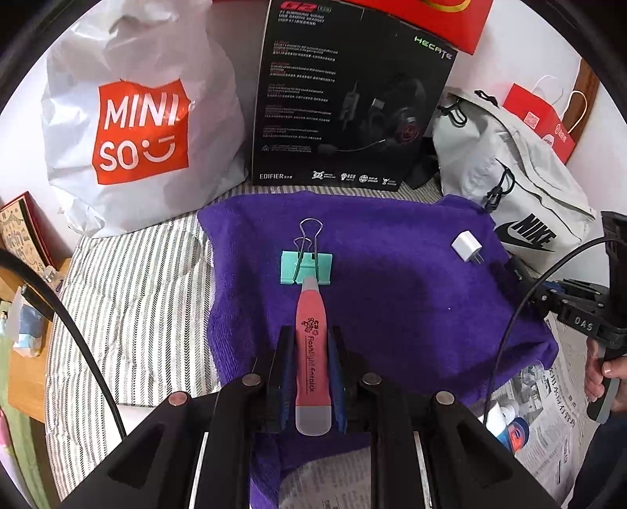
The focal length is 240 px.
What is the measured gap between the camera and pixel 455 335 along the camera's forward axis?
19.4cm

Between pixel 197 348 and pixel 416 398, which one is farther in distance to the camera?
pixel 197 348

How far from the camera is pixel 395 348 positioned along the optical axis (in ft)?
0.589

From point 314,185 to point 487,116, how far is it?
0.261 meters

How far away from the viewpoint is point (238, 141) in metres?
0.219

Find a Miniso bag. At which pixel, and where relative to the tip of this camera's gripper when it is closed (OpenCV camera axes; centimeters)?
(137, 129), offset (-12.2, -13.6, -1.6)

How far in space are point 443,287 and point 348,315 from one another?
0.384 feet

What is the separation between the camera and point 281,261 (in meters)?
0.209

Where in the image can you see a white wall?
[243,23]

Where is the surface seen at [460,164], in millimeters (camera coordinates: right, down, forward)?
(217, -156, 271)

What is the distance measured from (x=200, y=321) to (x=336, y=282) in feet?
0.388

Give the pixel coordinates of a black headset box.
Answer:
(345, 101)

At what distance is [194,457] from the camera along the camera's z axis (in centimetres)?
4.9

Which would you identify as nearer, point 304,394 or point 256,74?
point 304,394

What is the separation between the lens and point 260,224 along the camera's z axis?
209mm

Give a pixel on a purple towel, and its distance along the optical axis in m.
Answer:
[392, 273], 0.225 m

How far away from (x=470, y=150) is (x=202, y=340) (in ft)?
1.257

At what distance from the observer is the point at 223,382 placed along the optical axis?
0.383ft

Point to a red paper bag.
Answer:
(536, 117)

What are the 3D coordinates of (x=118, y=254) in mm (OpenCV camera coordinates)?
(-198, -18, 191)

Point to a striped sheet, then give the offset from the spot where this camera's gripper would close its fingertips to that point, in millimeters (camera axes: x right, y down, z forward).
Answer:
(129, 321), offset (-151, 6, 27)

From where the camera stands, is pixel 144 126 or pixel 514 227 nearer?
pixel 144 126

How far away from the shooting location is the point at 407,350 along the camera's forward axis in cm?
18.0
